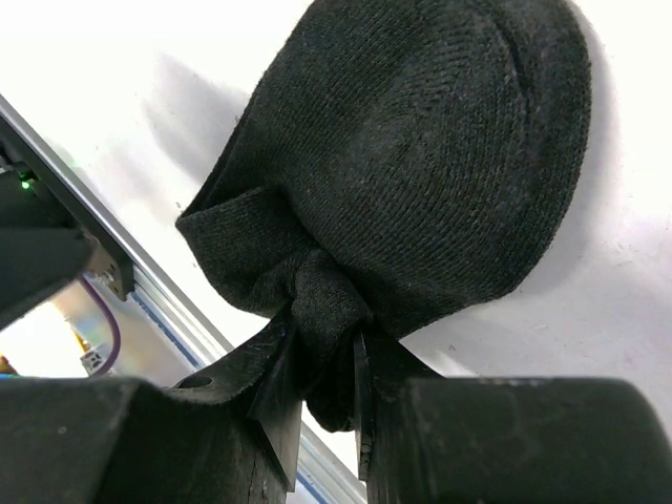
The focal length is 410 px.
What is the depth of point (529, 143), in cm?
7.6
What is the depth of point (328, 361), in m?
0.113
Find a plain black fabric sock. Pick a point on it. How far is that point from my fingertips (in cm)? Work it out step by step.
Where the fingertips would meet: pixel (329, 301), depth ≈ 14.9 cm
Plain black fabric sock: pixel (389, 188), depth ≈ 9.8 cm
Forward = object depth − fingertip depth = 9.8 − 14.9 = -5.1 cm
Right of the fingertips ≈ 1.6 cm
Down from the fingertips ≈ -3.3 cm
Straight-line distance = √(forward² + right² + down²) = √((-5.1)² + 1.6² + (-3.3)²) = 6.3 cm
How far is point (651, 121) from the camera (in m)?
0.073
